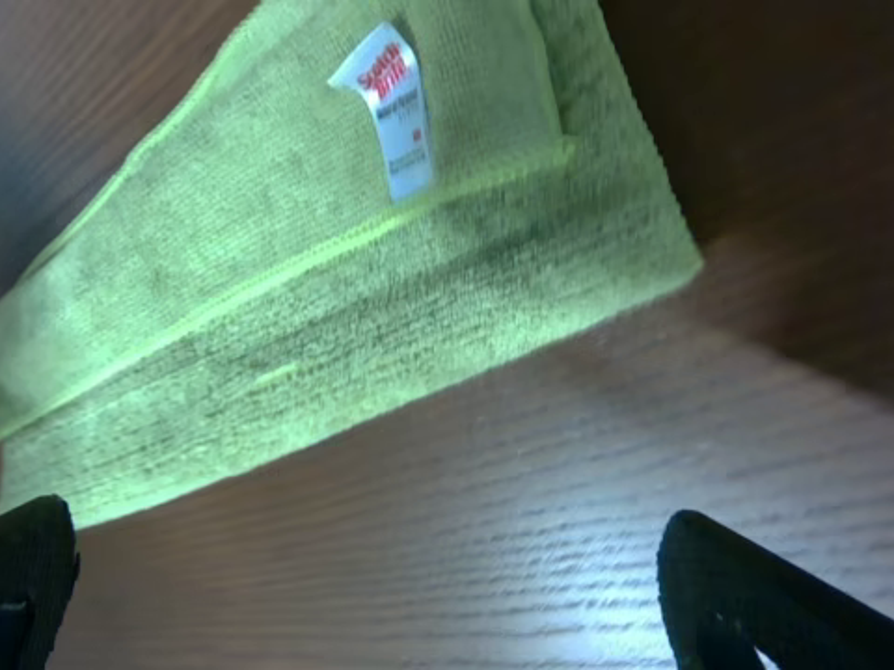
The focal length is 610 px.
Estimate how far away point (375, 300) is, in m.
0.167
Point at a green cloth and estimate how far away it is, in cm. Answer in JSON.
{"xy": [250, 304], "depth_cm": 19.3}
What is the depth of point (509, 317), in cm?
14.7
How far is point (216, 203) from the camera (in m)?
0.189
